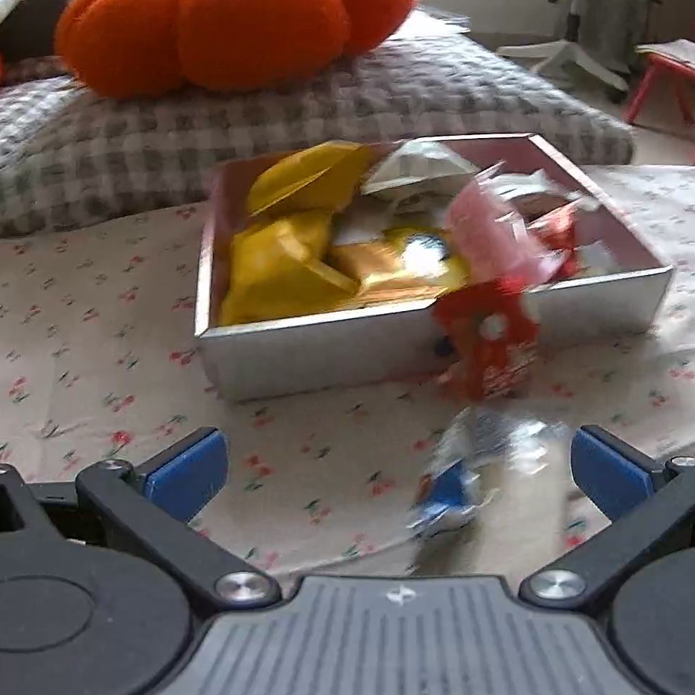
- For grasp planning, which is the physically smaller object: the big orange pumpkin cushion near (226, 12) or the yellow packet near (322, 176)? Return JSON.
- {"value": "yellow packet"}
- To get to the big orange pumpkin cushion near (226, 12) in this view, which way must the pink packet near (488, 232) slide, left or right? Return JSON.
- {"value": "left"}
- in the frame, does the pink packet near (488, 232) sit left or right of the yellow packet near (322, 176)? Return JSON.
- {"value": "right"}
- For the big orange pumpkin cushion near (226, 12) to reach the yellow packet near (322, 176), which vertical direction in the image does it need to move? Return JSON.
- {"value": "down"}
